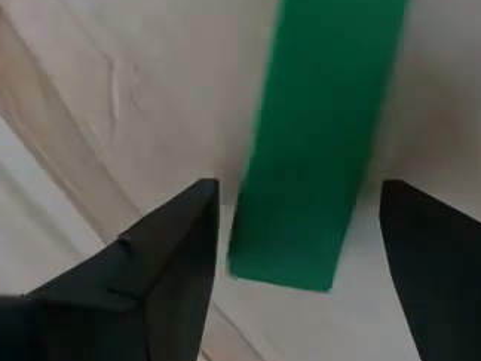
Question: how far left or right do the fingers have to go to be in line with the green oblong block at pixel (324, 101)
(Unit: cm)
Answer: Right by 0.2 cm

